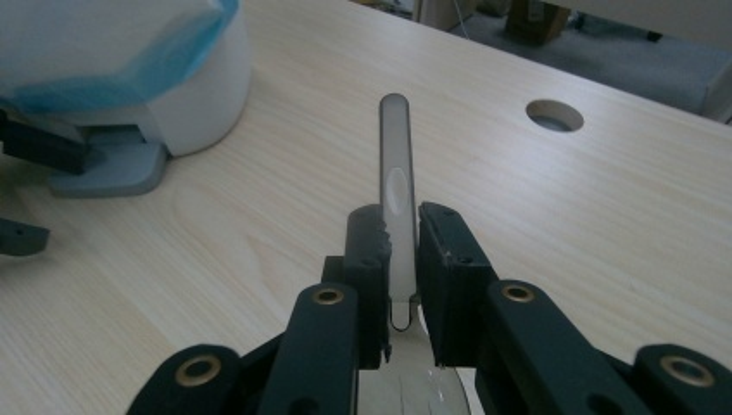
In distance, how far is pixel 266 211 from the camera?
24.9 centimetres

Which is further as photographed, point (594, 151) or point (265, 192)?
point (594, 151)

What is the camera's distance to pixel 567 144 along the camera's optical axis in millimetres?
308

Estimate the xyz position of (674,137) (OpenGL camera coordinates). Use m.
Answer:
(0.264, 0.060, -0.319)

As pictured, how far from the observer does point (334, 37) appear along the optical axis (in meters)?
0.41

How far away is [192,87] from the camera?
24.7cm

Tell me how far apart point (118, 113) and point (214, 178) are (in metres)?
0.07

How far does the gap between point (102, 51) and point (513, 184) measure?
267mm

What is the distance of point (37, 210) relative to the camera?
0.797 feet

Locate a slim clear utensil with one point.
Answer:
(396, 165)

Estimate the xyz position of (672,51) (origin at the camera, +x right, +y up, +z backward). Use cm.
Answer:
(146.0, 74.2, -177.1)

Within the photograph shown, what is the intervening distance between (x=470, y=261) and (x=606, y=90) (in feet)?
1.24

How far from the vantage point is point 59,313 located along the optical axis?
0.20 meters

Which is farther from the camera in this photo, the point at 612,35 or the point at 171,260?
the point at 612,35

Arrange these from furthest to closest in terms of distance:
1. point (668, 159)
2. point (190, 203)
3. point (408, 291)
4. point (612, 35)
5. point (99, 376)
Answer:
1. point (612, 35)
2. point (668, 159)
3. point (190, 203)
4. point (99, 376)
5. point (408, 291)

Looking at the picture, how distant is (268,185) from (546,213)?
0.635ft

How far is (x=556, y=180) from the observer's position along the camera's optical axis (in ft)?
0.92

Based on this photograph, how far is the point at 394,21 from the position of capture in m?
0.45
